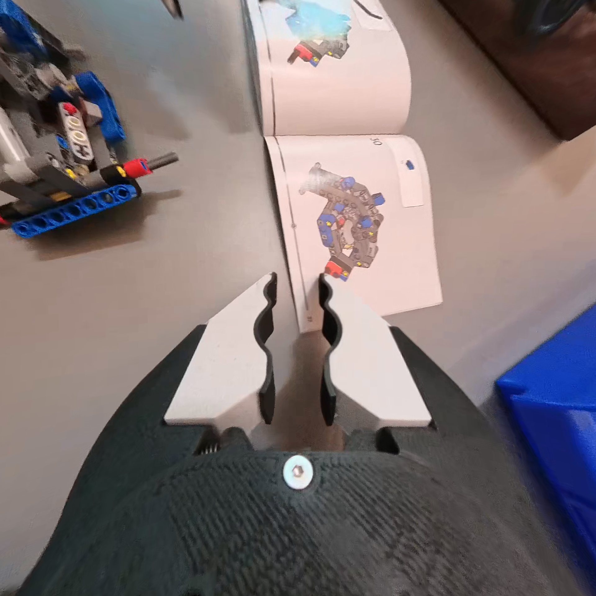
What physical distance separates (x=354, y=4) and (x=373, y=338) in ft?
0.819

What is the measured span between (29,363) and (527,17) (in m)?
0.396

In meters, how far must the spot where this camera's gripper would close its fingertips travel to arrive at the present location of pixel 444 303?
0.108

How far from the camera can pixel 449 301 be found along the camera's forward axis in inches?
7.04

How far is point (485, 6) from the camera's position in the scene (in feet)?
0.647

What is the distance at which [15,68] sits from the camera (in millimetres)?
100

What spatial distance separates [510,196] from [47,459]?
34.5cm

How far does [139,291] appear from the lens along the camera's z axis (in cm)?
14.1

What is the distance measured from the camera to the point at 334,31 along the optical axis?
16.7cm

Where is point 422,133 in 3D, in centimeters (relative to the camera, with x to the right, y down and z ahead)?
(9.6, -12.7, 19.4)

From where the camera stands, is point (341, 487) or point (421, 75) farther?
point (421, 75)

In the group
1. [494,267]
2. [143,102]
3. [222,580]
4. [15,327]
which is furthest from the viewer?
[494,267]

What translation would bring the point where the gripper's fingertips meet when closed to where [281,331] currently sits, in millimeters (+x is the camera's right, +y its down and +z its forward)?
(-10, 35, 1)

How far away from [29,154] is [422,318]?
0.733 ft

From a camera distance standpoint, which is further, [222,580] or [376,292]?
[376,292]

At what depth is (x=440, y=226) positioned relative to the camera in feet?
0.609

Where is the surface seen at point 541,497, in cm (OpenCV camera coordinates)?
(16.6, 13.6, 17.1)

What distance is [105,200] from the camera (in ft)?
0.395

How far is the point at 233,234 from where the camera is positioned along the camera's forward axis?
155 mm

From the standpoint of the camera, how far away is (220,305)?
0.148 meters

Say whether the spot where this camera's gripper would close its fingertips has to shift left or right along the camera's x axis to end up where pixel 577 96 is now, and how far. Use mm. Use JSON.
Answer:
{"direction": "right", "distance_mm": 219}

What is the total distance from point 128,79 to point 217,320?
171mm

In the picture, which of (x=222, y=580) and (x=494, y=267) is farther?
(x=494, y=267)

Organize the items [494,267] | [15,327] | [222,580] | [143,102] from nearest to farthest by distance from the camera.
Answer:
[222,580]
[15,327]
[143,102]
[494,267]

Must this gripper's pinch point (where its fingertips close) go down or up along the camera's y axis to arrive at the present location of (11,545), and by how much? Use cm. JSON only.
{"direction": "down", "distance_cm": 12.8}

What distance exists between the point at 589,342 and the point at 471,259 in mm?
85

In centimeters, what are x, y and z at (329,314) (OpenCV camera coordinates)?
(1.3, 0.7, 10.2)
